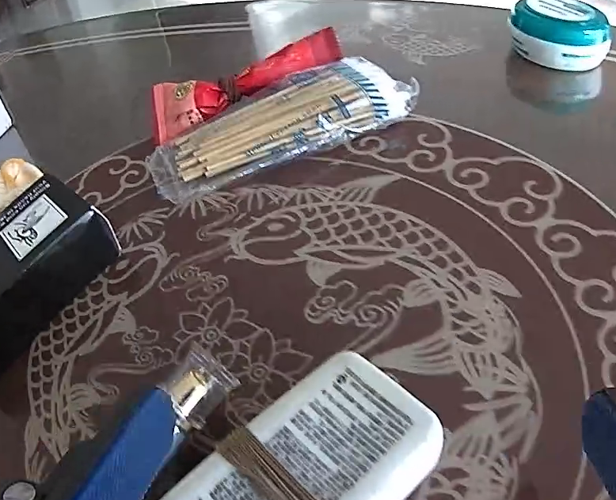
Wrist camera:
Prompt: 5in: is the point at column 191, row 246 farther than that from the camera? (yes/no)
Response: yes

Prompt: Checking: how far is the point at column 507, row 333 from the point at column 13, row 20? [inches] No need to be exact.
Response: 167in

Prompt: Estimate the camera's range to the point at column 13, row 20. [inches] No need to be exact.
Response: 121in

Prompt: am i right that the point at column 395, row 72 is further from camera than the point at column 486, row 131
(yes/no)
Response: yes

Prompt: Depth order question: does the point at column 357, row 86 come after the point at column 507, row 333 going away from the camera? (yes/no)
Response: yes

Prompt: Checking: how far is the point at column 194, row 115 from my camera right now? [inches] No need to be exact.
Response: 11in

